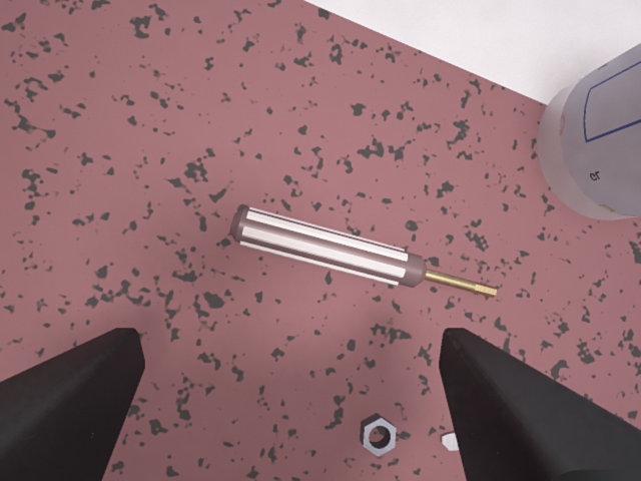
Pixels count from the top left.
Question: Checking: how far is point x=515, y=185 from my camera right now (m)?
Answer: 0.19

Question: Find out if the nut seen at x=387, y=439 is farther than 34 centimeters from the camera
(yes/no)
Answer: No.

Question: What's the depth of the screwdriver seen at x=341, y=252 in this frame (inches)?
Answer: 7

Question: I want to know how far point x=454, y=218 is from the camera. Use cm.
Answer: 19

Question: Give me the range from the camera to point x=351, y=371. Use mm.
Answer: 178

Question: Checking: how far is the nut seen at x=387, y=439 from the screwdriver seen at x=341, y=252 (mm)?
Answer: 78

